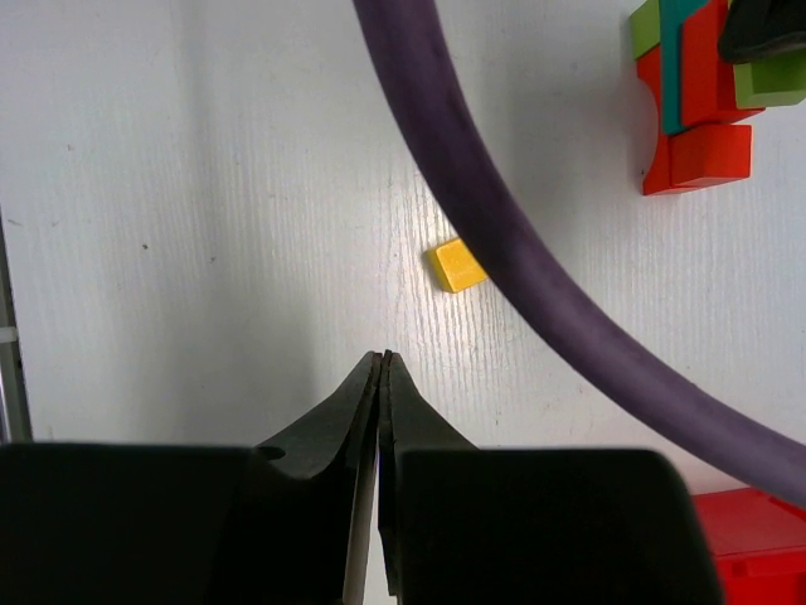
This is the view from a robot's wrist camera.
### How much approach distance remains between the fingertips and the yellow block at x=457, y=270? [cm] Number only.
8.9

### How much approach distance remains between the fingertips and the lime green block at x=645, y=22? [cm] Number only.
20.2

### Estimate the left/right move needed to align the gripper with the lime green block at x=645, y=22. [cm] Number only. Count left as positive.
-13.4

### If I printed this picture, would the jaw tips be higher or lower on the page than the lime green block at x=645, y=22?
lower

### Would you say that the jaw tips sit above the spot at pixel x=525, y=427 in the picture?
yes

